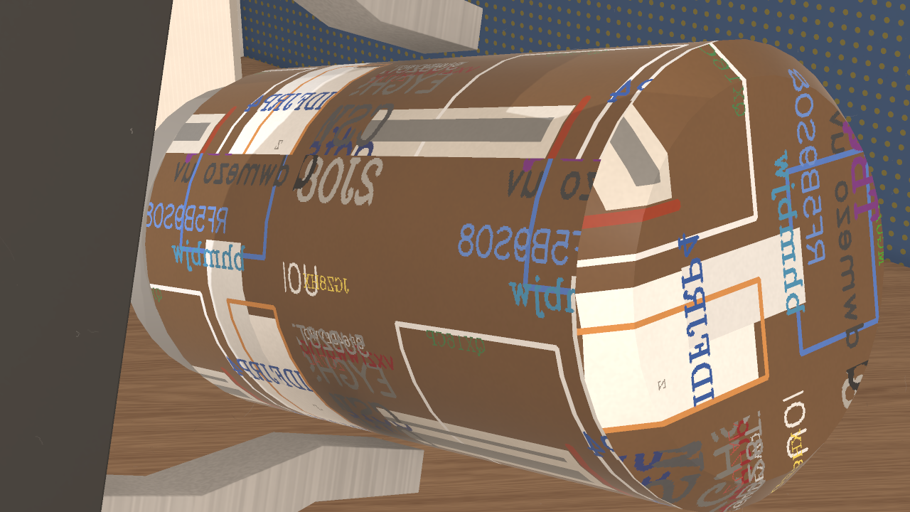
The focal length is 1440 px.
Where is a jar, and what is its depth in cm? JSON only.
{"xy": [530, 259], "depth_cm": 22.0}
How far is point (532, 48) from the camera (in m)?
3.13
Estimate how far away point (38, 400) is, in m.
0.21
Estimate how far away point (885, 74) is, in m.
2.52
